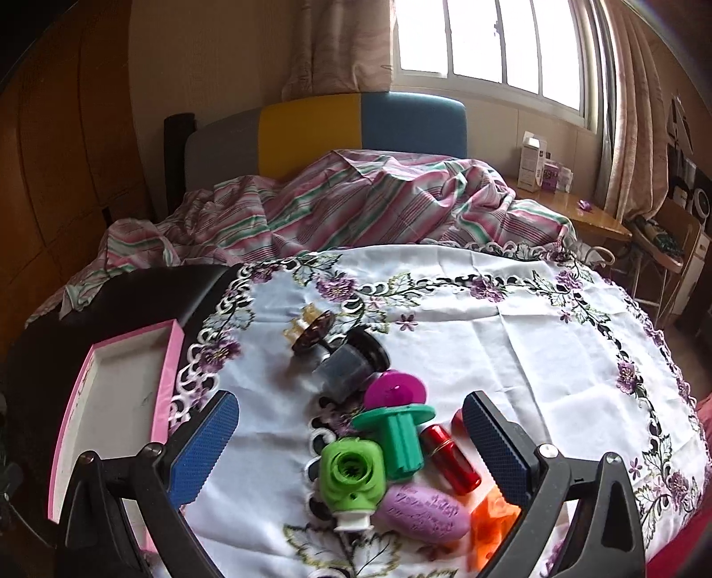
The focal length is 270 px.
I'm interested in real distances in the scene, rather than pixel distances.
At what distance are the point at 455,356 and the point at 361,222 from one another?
40.8 cm

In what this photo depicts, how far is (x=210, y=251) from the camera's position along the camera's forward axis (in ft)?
1.944

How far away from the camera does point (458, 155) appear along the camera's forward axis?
79.3cm

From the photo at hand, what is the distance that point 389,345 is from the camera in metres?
0.327

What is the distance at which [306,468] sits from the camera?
0.213m

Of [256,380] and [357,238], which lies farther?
[357,238]

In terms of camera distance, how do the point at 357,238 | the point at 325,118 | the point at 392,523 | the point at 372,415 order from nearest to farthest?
1. the point at 392,523
2. the point at 372,415
3. the point at 357,238
4. the point at 325,118

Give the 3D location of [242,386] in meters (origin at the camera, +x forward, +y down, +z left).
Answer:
(0.283, 0.085, 0.121)

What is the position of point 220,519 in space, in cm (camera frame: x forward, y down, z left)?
(16.5, 17.9, 11.2)

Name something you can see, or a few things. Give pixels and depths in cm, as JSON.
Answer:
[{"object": "magenta disc", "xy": [396, 389], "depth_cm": 24.2}, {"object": "grey cylinder", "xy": [343, 369], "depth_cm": 25.8}, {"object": "white cloth", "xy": [511, 365], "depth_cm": 28.5}, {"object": "bed", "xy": [338, 209], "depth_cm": 63.0}, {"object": "red tube", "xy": [450, 457], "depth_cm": 19.3}, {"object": "green spool", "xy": [401, 438], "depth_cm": 20.3}]

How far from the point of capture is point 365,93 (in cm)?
75.4

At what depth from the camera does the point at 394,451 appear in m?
0.195

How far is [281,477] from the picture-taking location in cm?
20.5

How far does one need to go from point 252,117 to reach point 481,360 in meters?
1.081

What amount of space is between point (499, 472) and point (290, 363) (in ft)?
0.880

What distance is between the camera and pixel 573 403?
0.749 feet

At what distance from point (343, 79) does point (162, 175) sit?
3.630 feet

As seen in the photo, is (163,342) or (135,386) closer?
(135,386)
